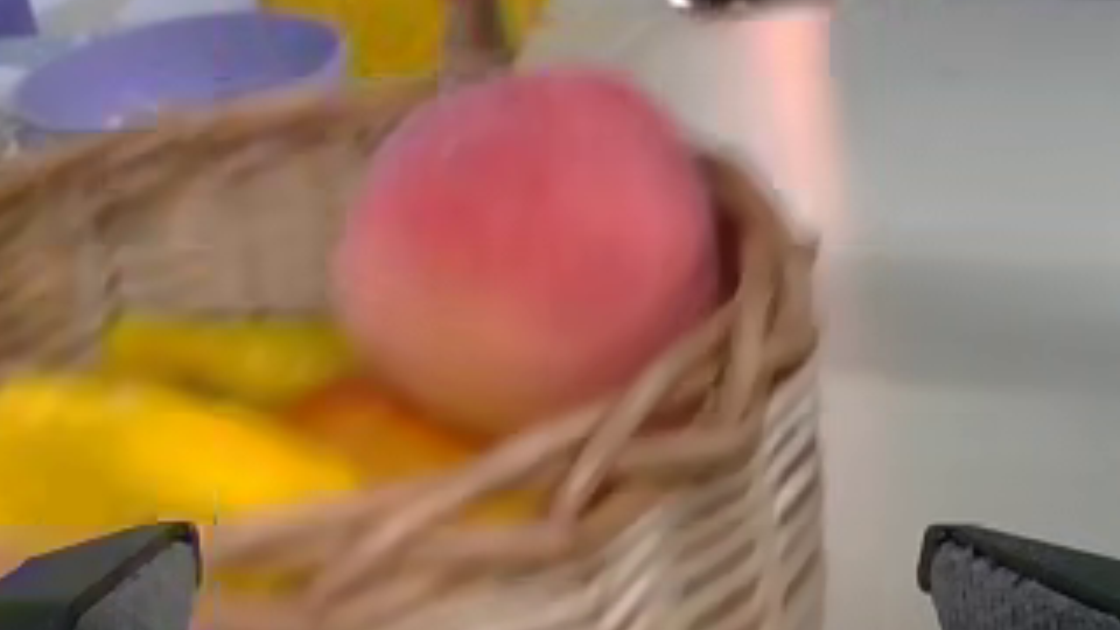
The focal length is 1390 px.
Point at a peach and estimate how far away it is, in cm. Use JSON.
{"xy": [526, 250], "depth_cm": 21.6}
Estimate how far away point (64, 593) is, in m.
0.084
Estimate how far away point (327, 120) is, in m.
0.285
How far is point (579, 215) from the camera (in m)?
0.215
